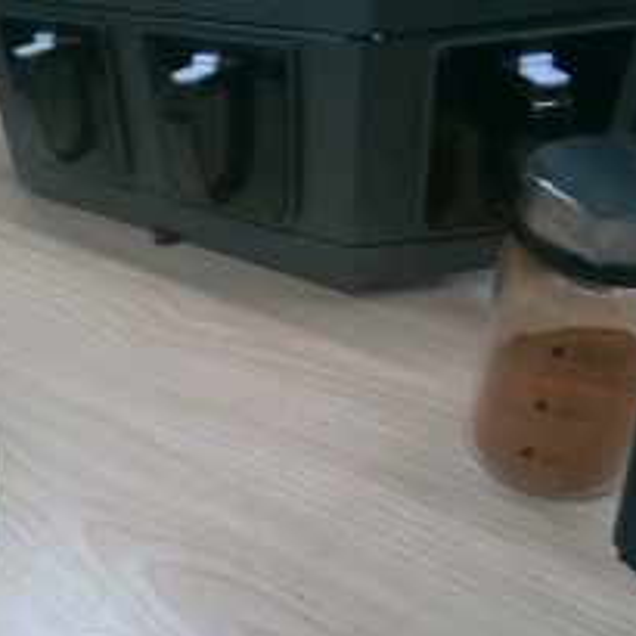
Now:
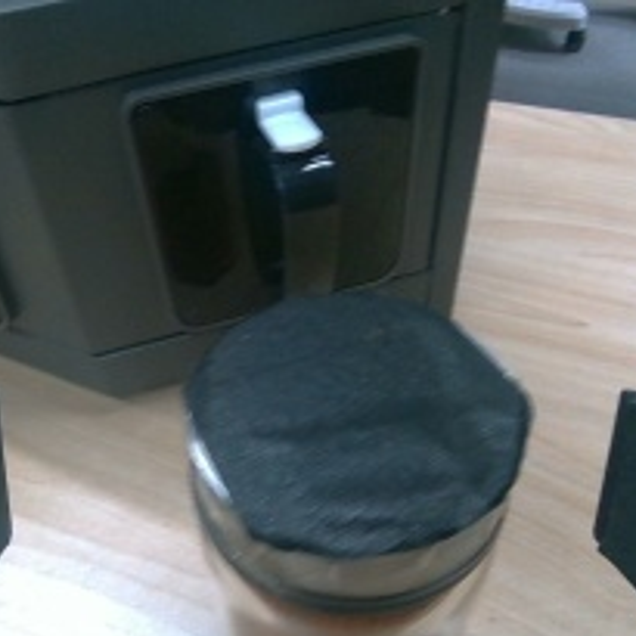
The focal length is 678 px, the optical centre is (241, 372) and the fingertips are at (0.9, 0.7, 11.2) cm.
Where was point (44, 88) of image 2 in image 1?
[391, 29]
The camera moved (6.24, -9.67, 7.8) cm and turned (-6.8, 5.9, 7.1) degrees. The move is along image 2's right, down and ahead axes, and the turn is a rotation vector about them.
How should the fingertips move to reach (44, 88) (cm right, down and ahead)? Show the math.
Match in image 1: (391, 29)
Lens distortion: small
With the camera's turn undone = (391, 29) rotated by (6.8, -5.9, -7.1) degrees = (277, -86)
Shift in x = 277 − 44 = 233 px
Pixels from centre = 277 − 241 = 36 px
Depth = (focal length × move right − pixels from centre × move ahead) / shift = (678 × 6.24 − 36 × 7.8) / 233 = (4230.72 − 280.8) / 233 = 3949.92 / 233 = 17.0 cm
Right of the camera = (x − centre x) × depth / focal length = (44 − 241) × 17.0 / 678 = -4.9 cm
Down from the camera = (y − centre y) × depth / focal length = (88 − 372) × 17.0 / 678 = -7.1 cm
From the fingertips = (right, down, depth) − fingertips = (-4.9, -7.1, 17.0) − (0.9, 0.7, 11.2) = (-5.8, -7.8, 5.8) cm
Would the fingertips close on that exact spot? no
